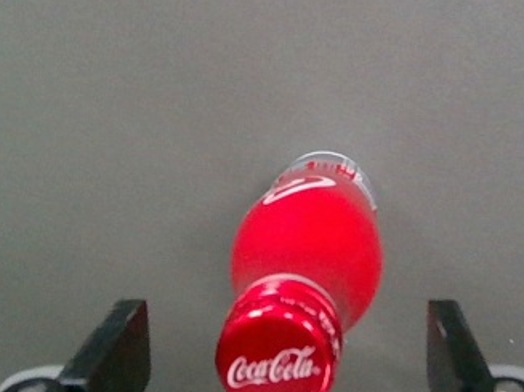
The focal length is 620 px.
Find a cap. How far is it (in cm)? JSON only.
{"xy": [281, 344], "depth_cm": 12.9}
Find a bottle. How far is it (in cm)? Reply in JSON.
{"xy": [308, 248], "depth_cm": 16.7}
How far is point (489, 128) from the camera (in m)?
0.31
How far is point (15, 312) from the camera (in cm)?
32.7
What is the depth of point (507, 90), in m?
0.31
